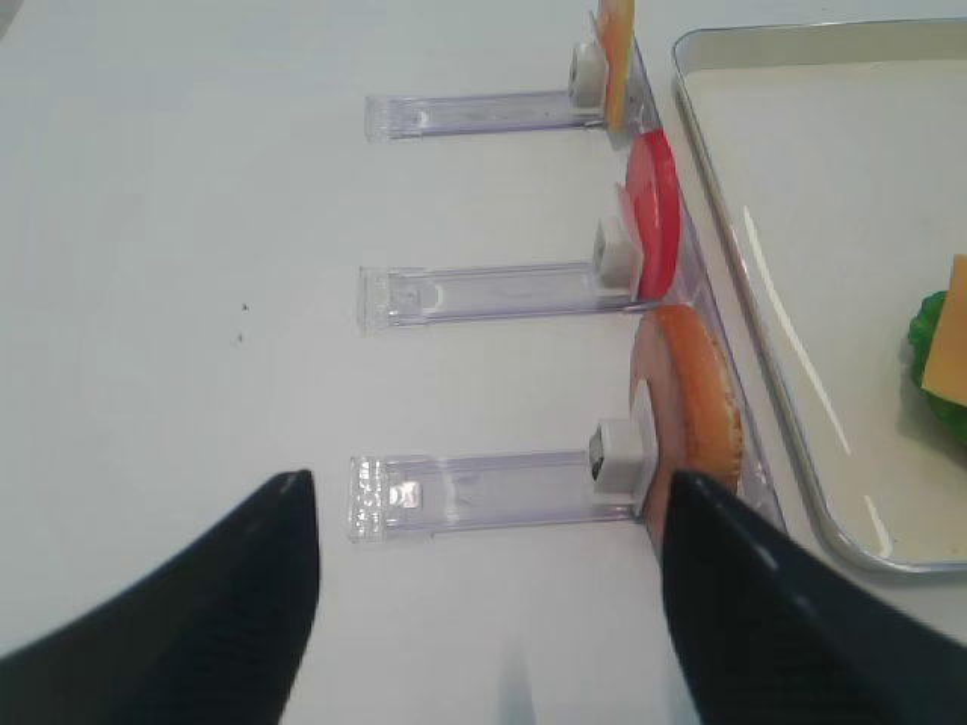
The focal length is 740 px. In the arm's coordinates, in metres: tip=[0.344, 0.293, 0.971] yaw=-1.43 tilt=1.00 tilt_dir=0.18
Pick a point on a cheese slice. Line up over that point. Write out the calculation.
Cheese slice: at (945, 376)
Spot straight below the gripper: (516, 712)
Error right in the picture ≈ 0.183 m
Error up in the picture ≈ 0.118 m
Picture right, in the arm's axes = (cos(yaw), sin(yaw)) = (cos(-1.43), sin(-1.43)) = (0.140, -0.990)
Picture up, in the arm's axes = (-sin(yaw), cos(yaw)) = (0.990, 0.140)
Move = error right × picture right + error up × picture up = 0.183 × (0.140, -0.990) + 0.118 × (0.990, 0.140) = (0.142, -0.165) m
Goal = tip + move = (0.344, 0.293) + (0.142, -0.165) = (0.486, 0.128) m
Length of the move = √(0.142² + (-0.165)²) = 0.218 m
Lined up already (within 0.02 m)? 0.218 ≥ 0.02, so no
